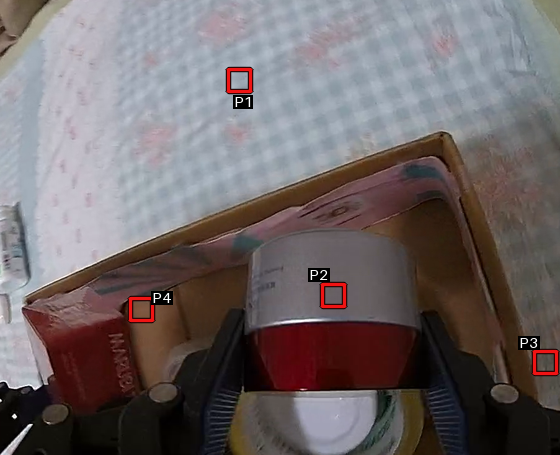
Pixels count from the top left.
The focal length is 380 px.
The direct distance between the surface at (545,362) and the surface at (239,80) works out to 11.5 inches.
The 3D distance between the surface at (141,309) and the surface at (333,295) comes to 10.0 inches.
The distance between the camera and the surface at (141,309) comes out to 12.0 inches.
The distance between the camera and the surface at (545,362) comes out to 6.8 inches.
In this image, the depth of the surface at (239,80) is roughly 11.1 inches.
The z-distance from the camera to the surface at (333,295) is 3.7 inches.
